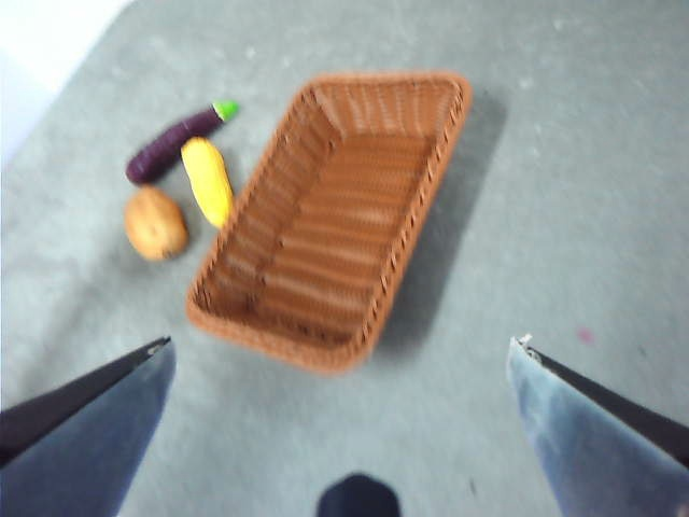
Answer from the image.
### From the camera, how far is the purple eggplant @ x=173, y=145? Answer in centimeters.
Around 61.3cm.

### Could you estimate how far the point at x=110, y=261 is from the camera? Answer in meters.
Maybe 0.592m.

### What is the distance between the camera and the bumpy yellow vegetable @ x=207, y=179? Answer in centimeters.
About 54.3cm.

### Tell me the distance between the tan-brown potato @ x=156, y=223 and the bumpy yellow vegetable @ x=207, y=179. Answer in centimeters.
Straight line: 7.3cm.

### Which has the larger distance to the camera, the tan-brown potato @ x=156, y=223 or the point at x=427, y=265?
The tan-brown potato @ x=156, y=223, it's more distant.

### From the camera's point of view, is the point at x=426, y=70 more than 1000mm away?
No

